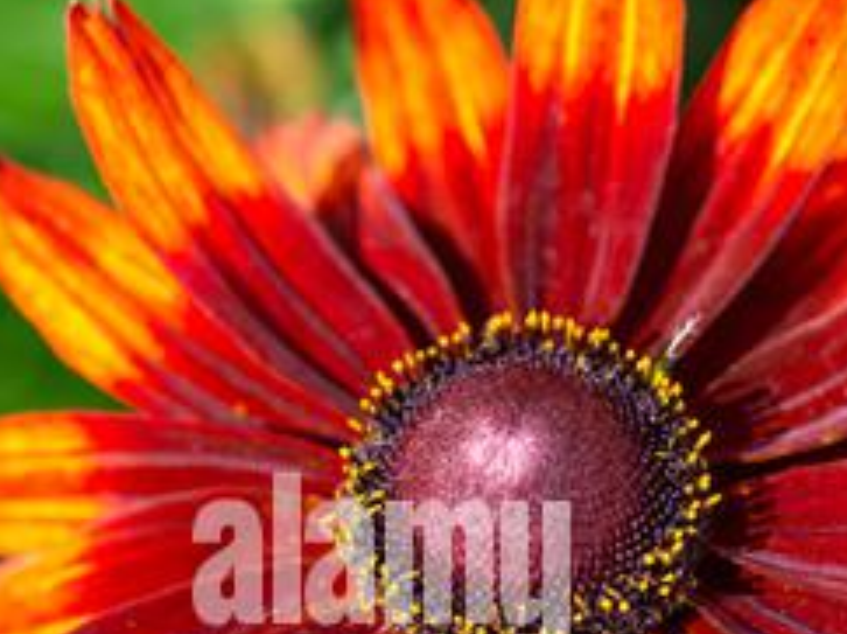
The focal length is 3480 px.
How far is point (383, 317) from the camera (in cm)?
22.9
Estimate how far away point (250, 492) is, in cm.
22.7
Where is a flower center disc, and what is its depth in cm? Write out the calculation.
Location: (526, 471)
Endpoints: (344, 457), (705, 520)
Span in pixels = sqrt((705 - 344)^2 + (520 - 457)^2) = 366 px
Real span ≈ 2.3 cm
Depth = focal length * real span / span in pixels = 3480 * 2.3 / 366 = 21.9 cm
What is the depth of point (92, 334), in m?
0.23
